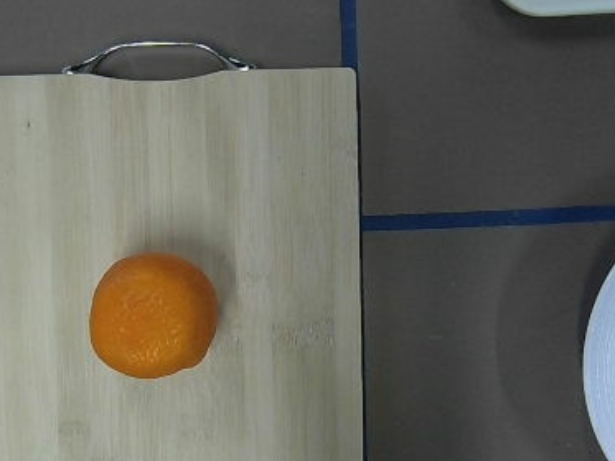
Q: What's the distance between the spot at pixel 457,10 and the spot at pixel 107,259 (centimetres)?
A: 26.1 centimeters.
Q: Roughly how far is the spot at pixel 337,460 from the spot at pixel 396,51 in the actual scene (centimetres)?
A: 25.6 centimeters.
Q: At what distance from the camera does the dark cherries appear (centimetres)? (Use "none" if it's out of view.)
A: none
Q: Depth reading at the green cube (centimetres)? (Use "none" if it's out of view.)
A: none
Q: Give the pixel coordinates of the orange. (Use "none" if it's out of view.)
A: 154,316
